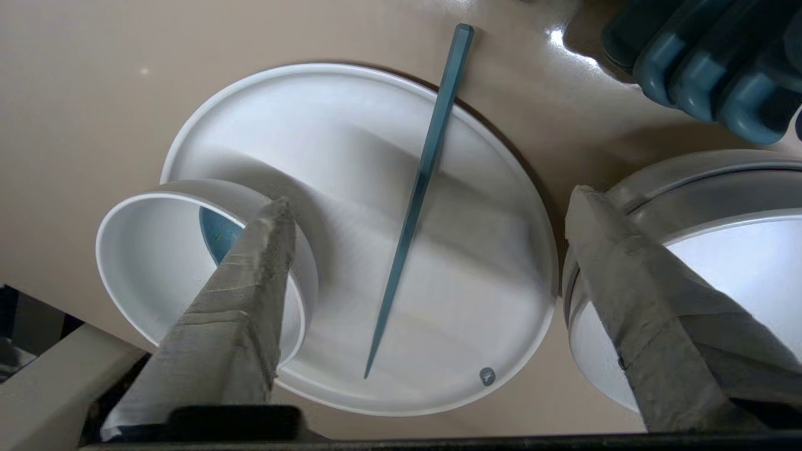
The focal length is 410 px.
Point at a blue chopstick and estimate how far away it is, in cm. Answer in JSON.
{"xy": [463, 33], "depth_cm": 17.7}
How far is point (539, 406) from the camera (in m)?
0.280
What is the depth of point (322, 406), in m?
0.349
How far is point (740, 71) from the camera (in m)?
0.094
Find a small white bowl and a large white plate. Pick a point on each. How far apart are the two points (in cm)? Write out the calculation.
Small white bowl: pixel (157, 265), depth: about 24.2 cm
Large white plate: pixel (307, 133), depth: about 21.8 cm
Offset across the image: about 12.1 cm
Depth offset = 24.2 - 21.8 = 2.4 cm
Straight-line distance = sqrt(offset across the image^2 + depth offset^2) = sqrt(12.1^2 + 2.4^2) = 12.3 cm
